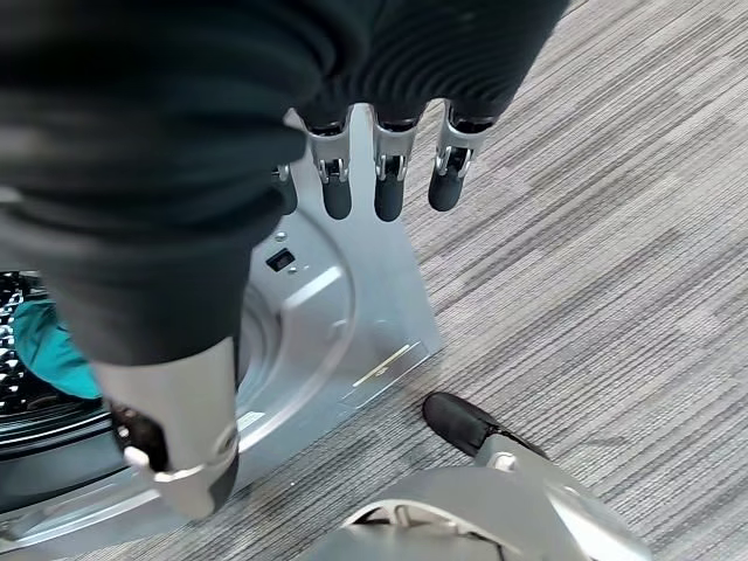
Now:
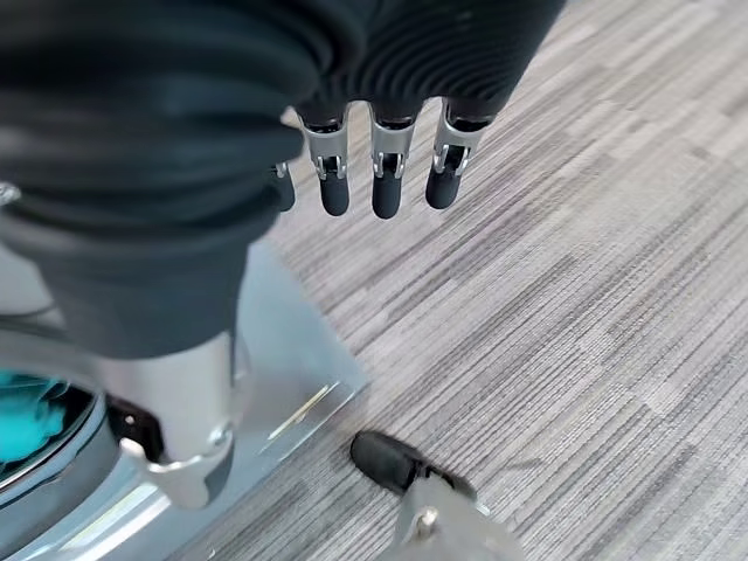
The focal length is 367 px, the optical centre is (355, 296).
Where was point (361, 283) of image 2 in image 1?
[437, 250]
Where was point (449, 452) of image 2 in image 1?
[524, 422]
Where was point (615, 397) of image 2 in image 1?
[715, 383]
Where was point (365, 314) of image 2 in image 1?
[441, 282]
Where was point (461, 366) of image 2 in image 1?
[542, 338]
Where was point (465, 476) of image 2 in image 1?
[541, 445]
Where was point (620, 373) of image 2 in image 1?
[723, 358]
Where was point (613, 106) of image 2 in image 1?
[732, 64]
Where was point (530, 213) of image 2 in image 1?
[630, 181]
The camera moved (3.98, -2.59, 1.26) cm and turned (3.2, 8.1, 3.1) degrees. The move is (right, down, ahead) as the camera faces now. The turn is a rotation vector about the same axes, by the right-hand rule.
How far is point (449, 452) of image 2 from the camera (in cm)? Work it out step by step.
Match in image 1: (524, 422)
Lens distortion: small
With the camera's turn undone = (524, 422) rotated by (-3.2, -8.1, -3.1) degrees = (474, 430)
Shift in x = 474 − 449 = 25 px
Pixels from centre = 474 − 355 = 119 px
Depth = (focal length × move right − pixels from centre × move ahead) ÷ shift = (367 × 3.98 − 119 × 1.26) ÷ 25 = (1460.66 − 149.94) ÷ 25 = 1310.72 ÷ 25 = 52.4 cm
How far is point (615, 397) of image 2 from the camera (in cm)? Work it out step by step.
Match in image 1: (715, 383)
Lens distortion: small
With the camera's turn undone = (715, 383) rotated by (-3.2, -8.1, -3.1) degrees = (633, 377)
Shift in y = 377 − 397 = -20 px
Pixels from centre = 377 − 296 = 81 px
Depth = (focal length × move down − pixels from centre × move ahead) ÷ shift = (367 × (-2.59) − 81 × 1.26) ÷ (-20) = (-950.53 − 102.06) ÷ (-20) = -1052.59 ÷ (-20) = 52.6 cm
